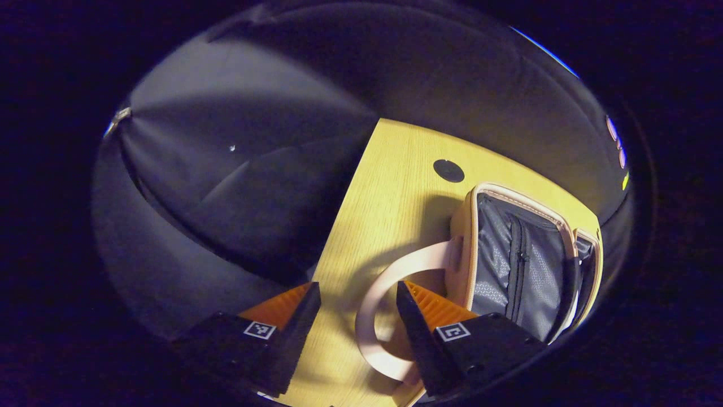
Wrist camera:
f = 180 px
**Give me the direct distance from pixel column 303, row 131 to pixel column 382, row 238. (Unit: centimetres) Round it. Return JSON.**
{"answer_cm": 26}

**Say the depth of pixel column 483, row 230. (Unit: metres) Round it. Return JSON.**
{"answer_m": 0.14}

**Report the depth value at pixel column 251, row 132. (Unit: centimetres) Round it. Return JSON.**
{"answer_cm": 24}

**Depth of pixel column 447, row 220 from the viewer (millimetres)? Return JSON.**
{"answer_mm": 211}

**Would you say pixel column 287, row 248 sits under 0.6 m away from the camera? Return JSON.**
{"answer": true}

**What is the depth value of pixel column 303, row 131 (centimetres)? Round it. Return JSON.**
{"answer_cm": 29}

